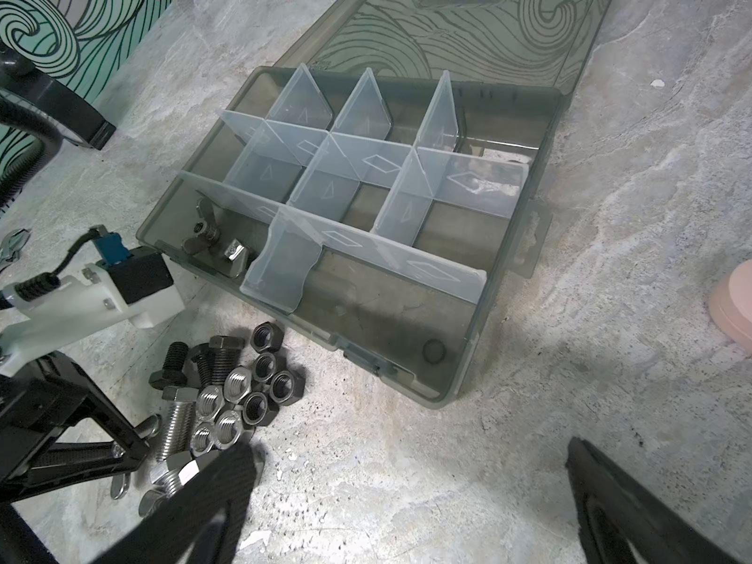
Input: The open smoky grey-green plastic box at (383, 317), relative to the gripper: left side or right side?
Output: left
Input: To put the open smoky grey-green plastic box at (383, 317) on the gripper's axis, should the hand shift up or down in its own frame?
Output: down
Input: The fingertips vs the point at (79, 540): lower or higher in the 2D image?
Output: higher
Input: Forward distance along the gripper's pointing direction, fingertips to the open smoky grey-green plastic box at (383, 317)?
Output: about 5.2 in
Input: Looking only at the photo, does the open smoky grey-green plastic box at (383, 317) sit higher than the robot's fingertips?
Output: yes
